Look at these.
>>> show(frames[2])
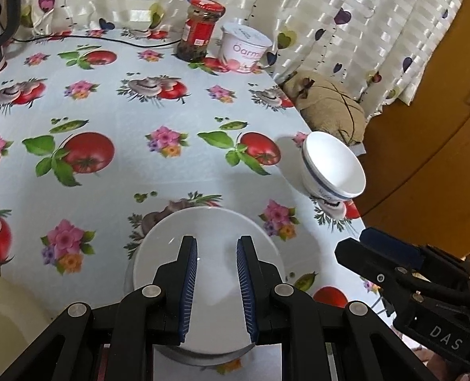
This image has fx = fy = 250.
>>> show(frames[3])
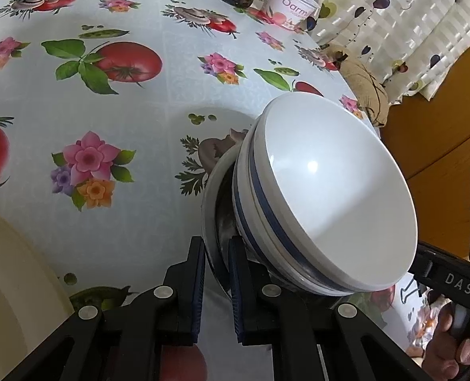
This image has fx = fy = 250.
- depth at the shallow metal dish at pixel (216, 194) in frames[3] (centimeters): 13.8
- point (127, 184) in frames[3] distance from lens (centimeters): 14.9
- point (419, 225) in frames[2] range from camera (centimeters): 78.2
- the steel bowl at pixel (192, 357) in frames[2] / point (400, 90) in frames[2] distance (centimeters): 103.1
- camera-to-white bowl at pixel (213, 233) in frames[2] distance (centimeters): 18.3
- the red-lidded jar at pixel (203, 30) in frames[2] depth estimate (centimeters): 39.8
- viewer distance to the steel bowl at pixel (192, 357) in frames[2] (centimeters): 14.3
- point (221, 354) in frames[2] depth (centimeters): 13.7
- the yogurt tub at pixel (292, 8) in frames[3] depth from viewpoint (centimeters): 37.6
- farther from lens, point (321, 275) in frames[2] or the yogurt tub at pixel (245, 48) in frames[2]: yogurt tub at pixel (245, 48) in frames[2]
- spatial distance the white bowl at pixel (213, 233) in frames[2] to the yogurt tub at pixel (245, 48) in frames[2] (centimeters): 41.8
